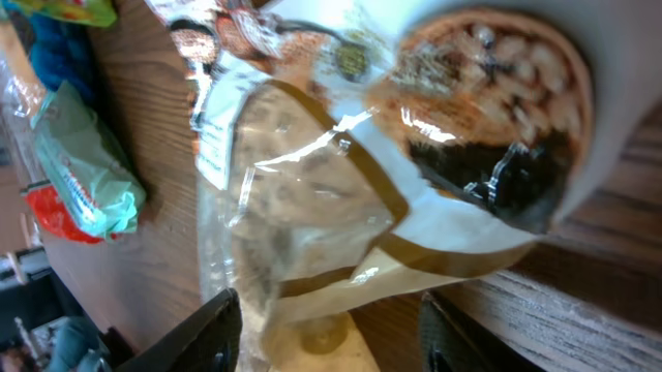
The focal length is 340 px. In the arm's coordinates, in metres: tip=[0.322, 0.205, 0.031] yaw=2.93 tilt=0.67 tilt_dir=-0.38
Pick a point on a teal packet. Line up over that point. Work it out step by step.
Teal packet: pixel (99, 189)
Where the gripper would land: (376, 267)
Offset right in the image ~ -0.214 m
Offset up in the image ~ -0.014 m, ignoring height (the point only appears above the landing spot because of the viewpoint)
Image right, in the arm's axes = (cos(yaw), sin(yaw)) = (cos(2.93), sin(2.93)) = (-0.978, 0.210)
Image up, in the arm's axes = (-sin(yaw), cos(yaw)) = (-0.210, -0.978)
Move = offset right * image right + offset up * image up = -0.214 * (-0.978, 0.210) + (-0.014) * (-0.210, -0.978) = (0.212, -0.031) m
New position = tip + move = (0.322, 0.205) + (0.212, -0.031) = (0.534, 0.174) m
Length of the move = sqrt(0.212**2 + (-0.031)**2) = 0.214 m
Lined up to begin with (within 0.02 m)? 0.214 >= 0.02, so no
